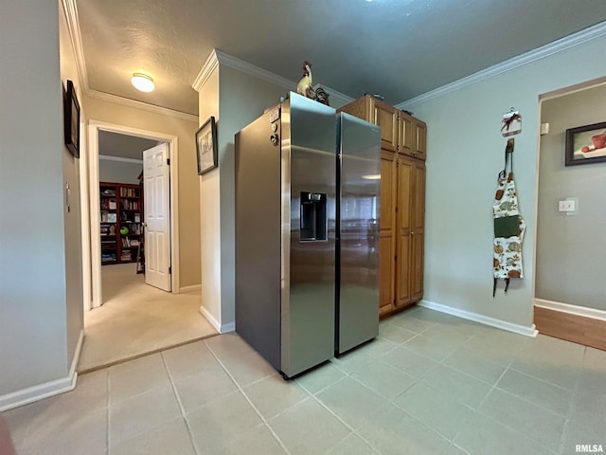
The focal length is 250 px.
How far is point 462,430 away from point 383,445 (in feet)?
1.41

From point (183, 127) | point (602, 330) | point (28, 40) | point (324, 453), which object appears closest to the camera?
point (324, 453)

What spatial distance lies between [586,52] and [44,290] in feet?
13.7

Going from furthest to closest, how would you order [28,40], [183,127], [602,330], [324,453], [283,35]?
[183,127] > [602,330] > [283,35] > [28,40] > [324,453]

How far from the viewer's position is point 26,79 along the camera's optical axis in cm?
139

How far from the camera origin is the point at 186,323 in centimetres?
249

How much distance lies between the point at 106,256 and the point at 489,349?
7.19m

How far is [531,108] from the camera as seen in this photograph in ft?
7.33

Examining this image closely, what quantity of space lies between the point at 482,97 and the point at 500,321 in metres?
2.25

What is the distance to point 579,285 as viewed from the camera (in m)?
2.79

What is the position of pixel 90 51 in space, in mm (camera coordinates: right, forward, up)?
(-1869, 2191, 1544)

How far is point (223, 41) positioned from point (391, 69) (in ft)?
5.17

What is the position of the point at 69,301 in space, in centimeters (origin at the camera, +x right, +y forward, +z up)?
(-156, 166, -50)

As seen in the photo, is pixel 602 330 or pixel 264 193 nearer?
pixel 264 193

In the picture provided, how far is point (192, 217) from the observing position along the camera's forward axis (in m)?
3.60

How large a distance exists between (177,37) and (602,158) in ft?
13.9

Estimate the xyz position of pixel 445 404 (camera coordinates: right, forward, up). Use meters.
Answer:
(0.81, 1.42, -1.01)

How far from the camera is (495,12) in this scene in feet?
5.77

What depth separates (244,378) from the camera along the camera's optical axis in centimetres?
165

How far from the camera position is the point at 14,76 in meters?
1.36

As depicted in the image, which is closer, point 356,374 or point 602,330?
point 356,374

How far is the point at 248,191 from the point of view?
2.06m

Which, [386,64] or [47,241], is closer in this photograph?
[47,241]
